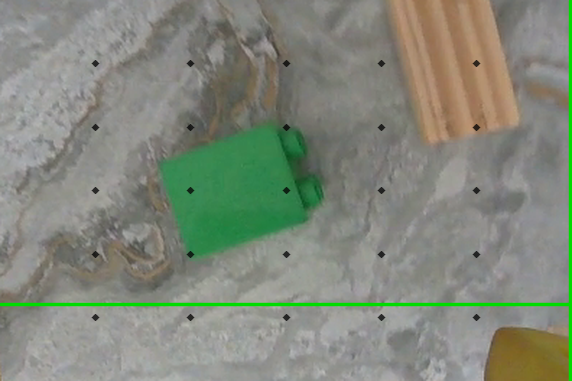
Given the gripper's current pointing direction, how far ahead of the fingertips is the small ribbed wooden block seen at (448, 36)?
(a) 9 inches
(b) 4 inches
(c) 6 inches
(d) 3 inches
(b) 4 inches
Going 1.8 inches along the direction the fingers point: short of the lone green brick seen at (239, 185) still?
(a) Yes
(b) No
(a) Yes
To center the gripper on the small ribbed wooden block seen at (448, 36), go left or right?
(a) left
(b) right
(b) right
